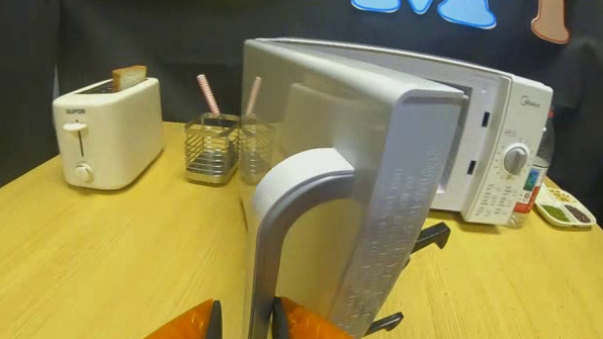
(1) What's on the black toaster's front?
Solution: The toaster is white, with a lever and knob.
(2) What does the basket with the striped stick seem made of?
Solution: Metal wire
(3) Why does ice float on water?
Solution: Ice floats because it is less dense than liquid water.
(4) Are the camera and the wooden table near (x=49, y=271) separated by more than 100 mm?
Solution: yes
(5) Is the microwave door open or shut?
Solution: Open
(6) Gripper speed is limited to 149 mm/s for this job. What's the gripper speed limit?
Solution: 149 mm/s
